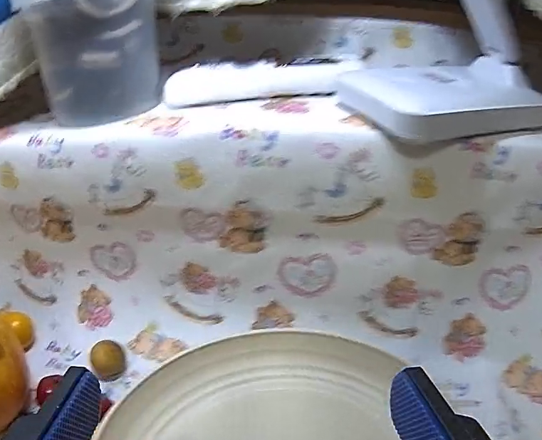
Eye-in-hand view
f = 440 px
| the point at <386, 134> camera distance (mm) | 228 |
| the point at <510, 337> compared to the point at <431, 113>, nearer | point at <431, 113> |
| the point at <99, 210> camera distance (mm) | 266 |
